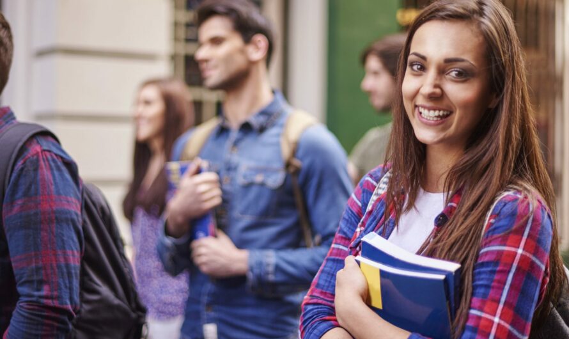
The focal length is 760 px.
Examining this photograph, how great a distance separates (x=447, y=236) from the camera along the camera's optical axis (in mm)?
1716

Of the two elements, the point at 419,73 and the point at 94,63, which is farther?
the point at 94,63

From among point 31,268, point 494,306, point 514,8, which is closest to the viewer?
point 494,306

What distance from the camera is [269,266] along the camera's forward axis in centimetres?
301

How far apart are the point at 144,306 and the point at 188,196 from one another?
738 mm

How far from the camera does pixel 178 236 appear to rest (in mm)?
3264

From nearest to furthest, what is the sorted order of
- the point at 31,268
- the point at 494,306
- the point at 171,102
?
the point at 494,306
the point at 31,268
the point at 171,102

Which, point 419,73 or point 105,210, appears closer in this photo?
point 419,73

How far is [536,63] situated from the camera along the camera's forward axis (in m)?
9.82

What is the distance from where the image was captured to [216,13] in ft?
11.5

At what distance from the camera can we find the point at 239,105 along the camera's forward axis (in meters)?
3.44

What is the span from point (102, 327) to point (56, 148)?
1.78ft

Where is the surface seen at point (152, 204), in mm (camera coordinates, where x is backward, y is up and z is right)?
(-4434, -203, -771)

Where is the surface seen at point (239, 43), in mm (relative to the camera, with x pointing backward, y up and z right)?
(-3453, 571, -205)

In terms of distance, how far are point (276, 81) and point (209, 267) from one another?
14.1 feet

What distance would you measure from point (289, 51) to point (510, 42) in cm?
550

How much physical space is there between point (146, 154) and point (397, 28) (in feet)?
11.4

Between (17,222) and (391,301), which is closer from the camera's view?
(391,301)

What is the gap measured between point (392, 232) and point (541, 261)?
376 mm

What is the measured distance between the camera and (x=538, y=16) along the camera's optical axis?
959 centimetres

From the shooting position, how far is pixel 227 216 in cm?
322

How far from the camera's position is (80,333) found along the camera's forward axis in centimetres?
217

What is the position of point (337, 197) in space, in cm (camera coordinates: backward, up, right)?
(-308, -12, 22)
